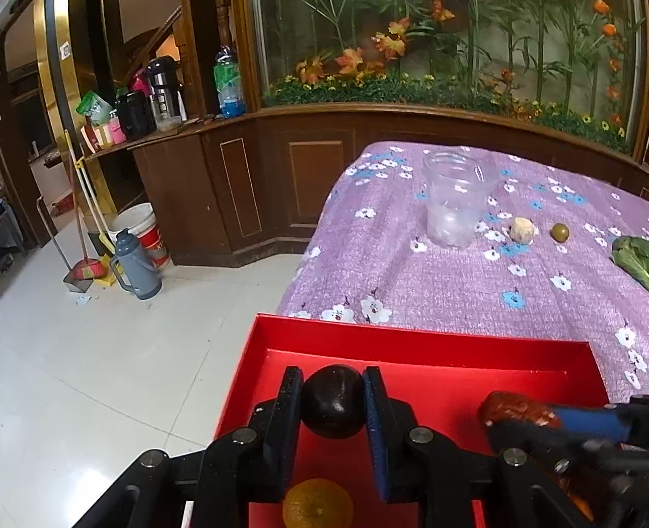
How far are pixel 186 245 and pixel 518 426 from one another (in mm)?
1656

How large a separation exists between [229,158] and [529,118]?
1286 millimetres

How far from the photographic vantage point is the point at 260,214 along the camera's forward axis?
1477 mm

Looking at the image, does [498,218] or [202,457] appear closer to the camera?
[202,457]

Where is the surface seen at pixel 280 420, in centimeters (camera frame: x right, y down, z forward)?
(-1.3, 4.6, 8.3)

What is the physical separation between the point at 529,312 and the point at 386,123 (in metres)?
1.06

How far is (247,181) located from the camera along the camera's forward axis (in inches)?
53.31

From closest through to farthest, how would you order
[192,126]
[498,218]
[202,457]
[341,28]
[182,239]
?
[202,457], [498,218], [341,28], [192,126], [182,239]

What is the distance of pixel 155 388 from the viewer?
3.311 ft

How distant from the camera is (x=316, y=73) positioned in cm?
110.0

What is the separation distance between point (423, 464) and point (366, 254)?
0.771 feet

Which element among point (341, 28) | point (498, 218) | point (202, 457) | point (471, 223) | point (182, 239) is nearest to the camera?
point (202, 457)

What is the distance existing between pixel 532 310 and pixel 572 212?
268mm

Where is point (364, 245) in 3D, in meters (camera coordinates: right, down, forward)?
(0.039, -0.018, 0.303)

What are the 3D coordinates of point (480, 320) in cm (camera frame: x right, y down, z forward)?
(12.7, 4.4, 22.6)

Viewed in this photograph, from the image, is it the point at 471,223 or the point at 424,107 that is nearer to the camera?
the point at 471,223

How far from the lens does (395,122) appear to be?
109.8cm

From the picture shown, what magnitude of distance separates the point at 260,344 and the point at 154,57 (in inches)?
73.23

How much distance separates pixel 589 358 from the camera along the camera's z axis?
5.86 inches

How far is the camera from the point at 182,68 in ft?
3.77

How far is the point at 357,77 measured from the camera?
3.501 ft

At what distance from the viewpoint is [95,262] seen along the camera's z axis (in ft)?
5.24

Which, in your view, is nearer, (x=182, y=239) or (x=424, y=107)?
(x=424, y=107)
